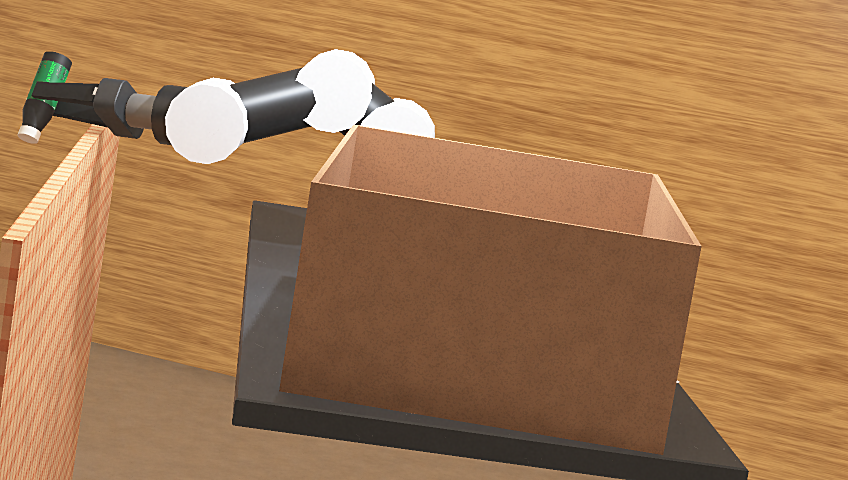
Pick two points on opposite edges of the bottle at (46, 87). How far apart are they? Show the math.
Physical size ≈ 13.6 cm
Opposite edges: (26, 141), (59, 53)
Apparent size = √((59 − 26)² + (141 − 53)²) = 94 px
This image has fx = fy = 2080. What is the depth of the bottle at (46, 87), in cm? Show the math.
Depth = focal length × physical size ÷ apparent size = 2080 × 13.6 ÷ 94 = 300.9 cm
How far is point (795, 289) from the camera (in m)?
5.101
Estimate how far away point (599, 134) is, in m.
5.228
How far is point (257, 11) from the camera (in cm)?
550.7
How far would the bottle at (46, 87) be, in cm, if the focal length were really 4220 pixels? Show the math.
Depth = focal length × physical size ÷ apparent size = 4220 × 13.6 ÷ 94 = 610.6 cm
